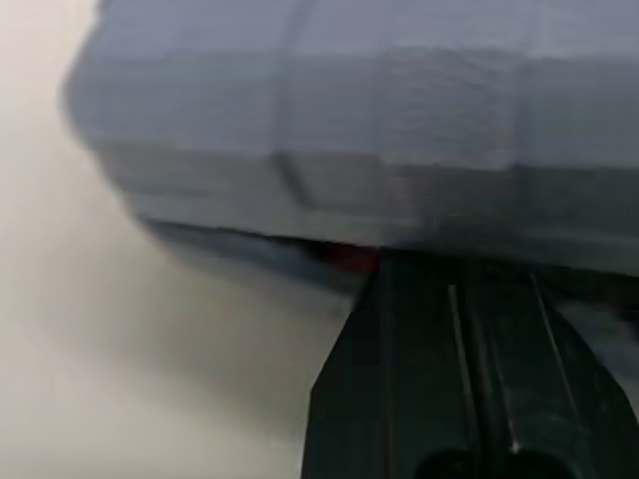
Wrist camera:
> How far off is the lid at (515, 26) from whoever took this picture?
approximately 5.6cm
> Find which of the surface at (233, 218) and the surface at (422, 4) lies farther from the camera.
the surface at (233, 218)
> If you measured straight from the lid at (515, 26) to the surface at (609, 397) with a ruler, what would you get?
approximately 3.5cm
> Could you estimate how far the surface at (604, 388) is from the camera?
approximately 6.1cm
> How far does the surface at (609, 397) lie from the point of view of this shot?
approximately 6.1cm
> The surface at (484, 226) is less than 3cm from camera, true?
no
